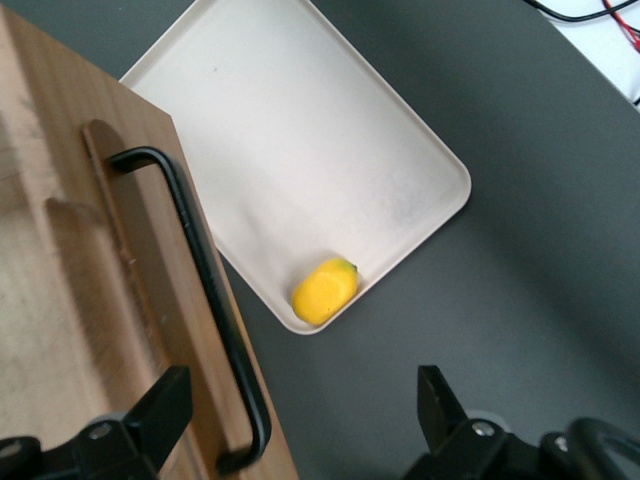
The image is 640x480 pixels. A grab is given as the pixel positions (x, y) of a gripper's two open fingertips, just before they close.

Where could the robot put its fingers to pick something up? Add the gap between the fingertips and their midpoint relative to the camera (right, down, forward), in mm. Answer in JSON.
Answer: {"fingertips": [[307, 264], [347, 313]], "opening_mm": 71, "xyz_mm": [3, 54, 431]}

